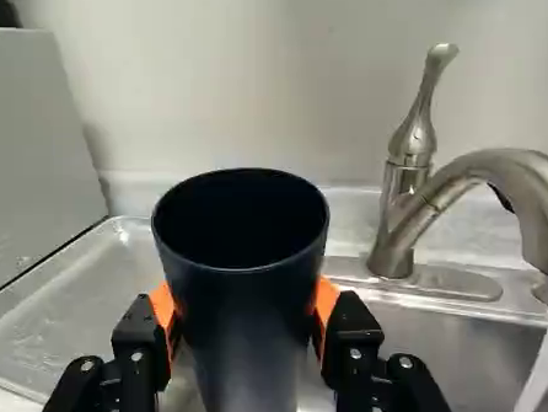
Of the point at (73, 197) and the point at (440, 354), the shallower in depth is the point at (440, 354).
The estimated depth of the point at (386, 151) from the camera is 17.9 inches.
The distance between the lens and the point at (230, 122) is 18.7 inches.
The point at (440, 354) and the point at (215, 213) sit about 14.4 inches from each other.
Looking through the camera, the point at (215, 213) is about 6.5 inches away.
